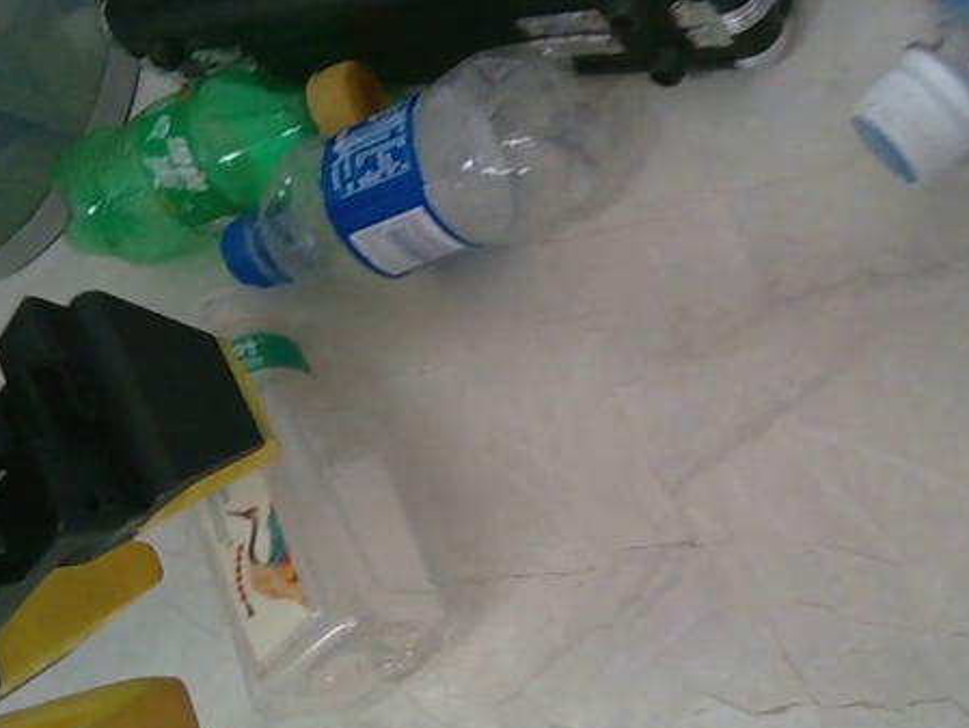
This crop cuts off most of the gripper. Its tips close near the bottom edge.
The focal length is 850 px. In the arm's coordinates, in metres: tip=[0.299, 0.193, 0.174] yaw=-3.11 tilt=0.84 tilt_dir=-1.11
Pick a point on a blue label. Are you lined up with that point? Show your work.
Blue label: at (385, 219)
Going straight down, the gripper lands at: (863, 673)
Error right in the image ≈ -0.133 m
Error up in the image ≈ 0.145 m
Image right, in the arm's axes = (cos(yaw), sin(yaw)) = (cos(-3.11), sin(-3.11)) = (-1.000, -0.032)
Image up, in the arm's axes = (-sin(yaw), cos(yaw)) = (0.032, -1.000)
Move = error right × image right + error up × image up = -0.133 × (-1.000, -0.032) + 0.145 × (0.032, -1.000) = (0.138, -0.141) m
New position = tip + move = (0.299, 0.193) + (0.138, -0.141) = (0.437, 0.052) m
Distance to move = √(0.138² + (-0.141)²) = 0.197 m
Lined up (within 0.02 m)? 0.197 ≥ 0.02, so no
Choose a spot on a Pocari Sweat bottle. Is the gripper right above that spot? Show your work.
Pocari Sweat bottle: at (495, 154)
Going straight down, the gripper lands at: (863, 673)
Error right in the image ≈ -0.090 m
Error up in the image ≈ 0.158 m
Image right, in the arm's axes = (cos(yaw), sin(yaw)) = (cos(-3.11), sin(-3.11)) = (-1.000, -0.032)
Image up, in the arm's axes = (-sin(yaw), cos(yaw)) = (0.032, -1.000)
Move = error right × image right + error up × image up = -0.090 × (-1.000, -0.032) + 0.158 × (0.032, -1.000) = (0.095, -0.155) m
New position = tip + move = (0.299, 0.193) + (0.095, -0.155) = (0.394, 0.038) m
Distance to move = √(0.095² + (-0.155)²) = 0.182 m
Lined up (within 0.02 m)? 0.182 ≥ 0.02, so no
